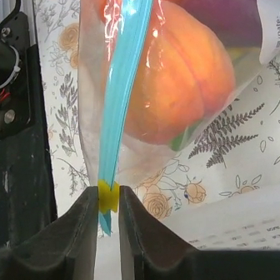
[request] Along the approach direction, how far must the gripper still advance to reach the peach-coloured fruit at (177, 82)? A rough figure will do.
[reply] Roughly 4 cm
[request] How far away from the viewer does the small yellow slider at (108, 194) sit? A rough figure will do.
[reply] Roughly 15 cm
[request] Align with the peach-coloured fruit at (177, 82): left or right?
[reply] Right
